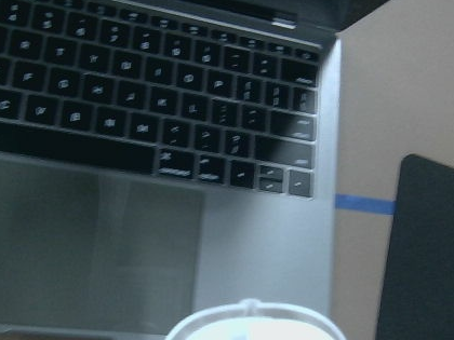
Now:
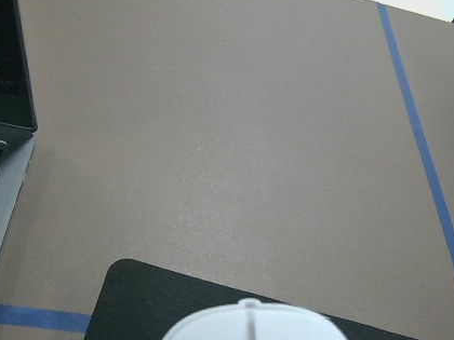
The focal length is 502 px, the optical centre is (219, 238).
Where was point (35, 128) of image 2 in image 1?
[340, 30]
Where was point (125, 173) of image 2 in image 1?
[406, 71]
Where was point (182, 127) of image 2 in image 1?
[443, 18]
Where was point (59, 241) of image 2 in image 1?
[369, 139]
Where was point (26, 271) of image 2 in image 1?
[352, 166]
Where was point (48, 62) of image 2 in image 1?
out of view
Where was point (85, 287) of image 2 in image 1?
[392, 179]
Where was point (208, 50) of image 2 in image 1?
out of view
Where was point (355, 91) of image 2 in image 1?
out of view
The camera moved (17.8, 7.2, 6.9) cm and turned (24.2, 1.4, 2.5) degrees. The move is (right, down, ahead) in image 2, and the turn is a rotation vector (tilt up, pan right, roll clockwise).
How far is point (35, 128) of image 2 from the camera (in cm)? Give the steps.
Match in image 1: (340, 30)
Lens distortion: small
With the camera's turn undone = (340, 30) rotated by (-24.2, -1.4, -2.5) degrees = (314, 249)
Shift in x = 314 - 35 = 279 px
Pixels from centre = 314 - 219 = 95 px
Depth = (focal length * move right - pixels from centre * move ahead) / shift = (502 * 17.8 - 95 * 6.9) / 279 = (8935.6 - 655.5) / 279 = 8280.1 / 279 = 29.7 cm
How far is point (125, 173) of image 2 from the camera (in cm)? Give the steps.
Match in image 1: (406, 71)
Lens distortion: small
With the camera's turn undone = (406, 71) rotated by (-24.2, -1.4, -2.5) degrees = (381, 282)
Shift in x = 381 - 125 = 256 px
Pixels from centre = 381 - 219 = 162 px
Depth = (focal length * move right - pixels from centre * move ahead) / shift = (502 * 17.8 - 162 * 6.9) / 256 = (8935.6 - 1117.8) / 256 = 7817.8 / 256 = 30.5 cm
